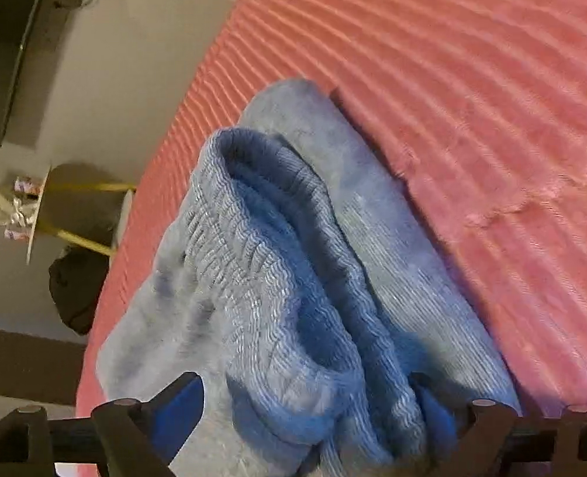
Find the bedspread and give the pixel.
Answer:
(560, 88)
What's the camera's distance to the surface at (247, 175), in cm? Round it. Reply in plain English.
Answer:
The depth is 17 centimeters.
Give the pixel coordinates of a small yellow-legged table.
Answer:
(38, 223)
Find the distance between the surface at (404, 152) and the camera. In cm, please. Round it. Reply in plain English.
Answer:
Roughly 16 centimeters.
